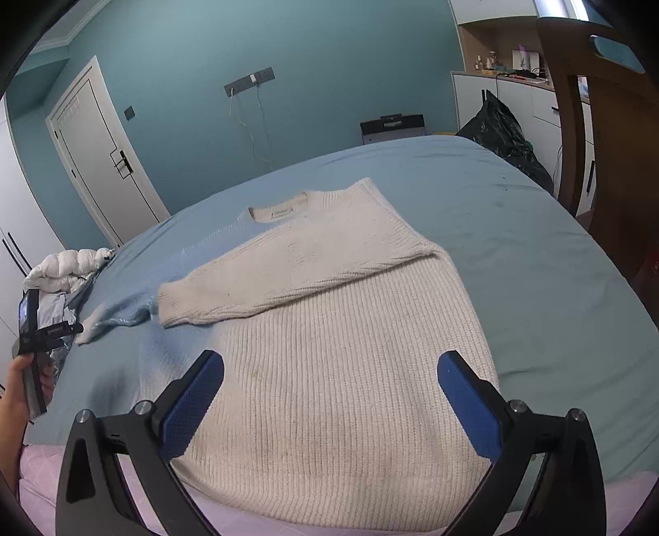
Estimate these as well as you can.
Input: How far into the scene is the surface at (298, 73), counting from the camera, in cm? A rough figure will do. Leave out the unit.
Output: 124
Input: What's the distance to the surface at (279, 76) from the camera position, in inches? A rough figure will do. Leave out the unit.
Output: 49
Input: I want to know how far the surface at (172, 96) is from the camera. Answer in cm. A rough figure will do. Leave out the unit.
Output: 118
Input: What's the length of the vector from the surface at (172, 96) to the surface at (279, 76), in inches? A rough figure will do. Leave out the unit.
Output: 31
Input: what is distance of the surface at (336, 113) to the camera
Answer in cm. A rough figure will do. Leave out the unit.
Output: 146
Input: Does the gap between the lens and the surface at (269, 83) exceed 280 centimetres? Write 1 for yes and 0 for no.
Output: 0
